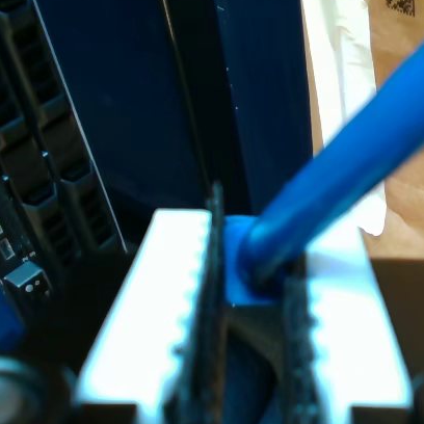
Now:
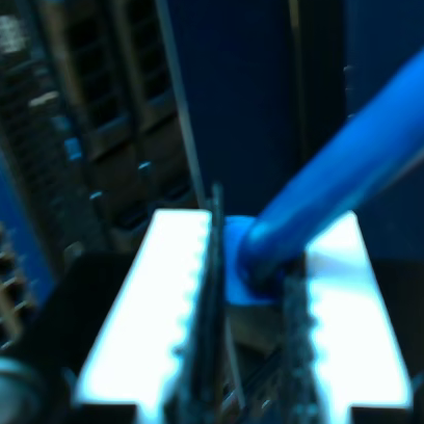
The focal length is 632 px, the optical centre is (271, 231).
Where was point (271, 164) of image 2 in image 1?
[178, 150]
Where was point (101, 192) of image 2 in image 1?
[9, 176]
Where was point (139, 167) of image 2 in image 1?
[43, 155]
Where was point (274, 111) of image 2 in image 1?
[173, 106]
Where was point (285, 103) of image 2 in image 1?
[179, 99]
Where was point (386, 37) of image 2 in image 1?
[251, 43]
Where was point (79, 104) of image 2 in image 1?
out of view
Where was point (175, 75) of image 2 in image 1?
[62, 84]
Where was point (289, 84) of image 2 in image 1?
[179, 83]
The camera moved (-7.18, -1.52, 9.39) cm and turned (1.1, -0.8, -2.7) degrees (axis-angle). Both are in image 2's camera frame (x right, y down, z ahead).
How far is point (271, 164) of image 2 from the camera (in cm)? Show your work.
In image 1: (178, 150)
Lens distortion: small
Corrected for the turn = (178, 150) rotated by (-1.1, 0.8, 2.7) degrees = (191, 158)
Parallax in x = 191 - 271 = -80 px
Pixels from centre = 191 - 271 = -80 px
Depth = (focal length * move right - pixels from centre * move ahead) / parallax = (632 * (-7.18) - (-80) * 9.39) / (-80) = (-4537.76 - (-751.2)) / (-80) = -3786.56 / (-80) = 47.3 cm
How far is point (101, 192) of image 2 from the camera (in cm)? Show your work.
In image 1: (9, 176)
Lens distortion: small
Corrected for the turn = (9, 176) rotated by (-1.1, 0.8, 2.7) degrees = (22, 177)
Parallax in x = 22 - 101 = -79 px
Pixels from centre = 22 - 271 = -249 px
Depth = (focal length * move right - pixels from centre * move ahead) / parallax = (632 * (-7.18) - (-249) * 9.39) / (-79) = (-4537.76 - (-2338.11)) / (-79) = -2199.65 / (-79) = 27.8 cm
